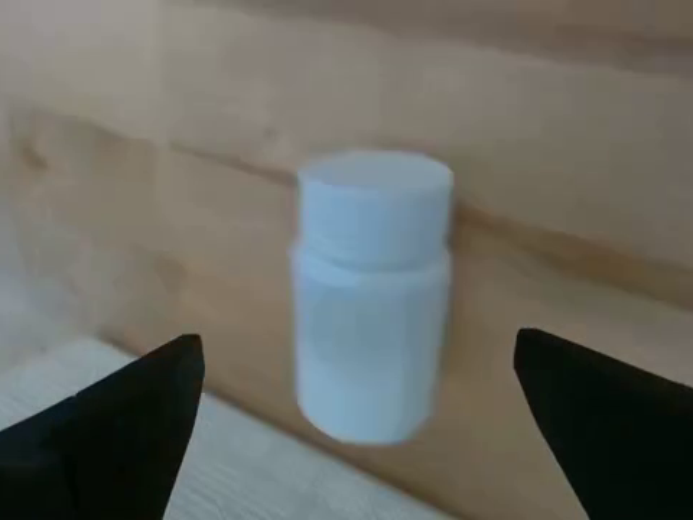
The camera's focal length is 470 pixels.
white bottle (x, y)	(371,295)
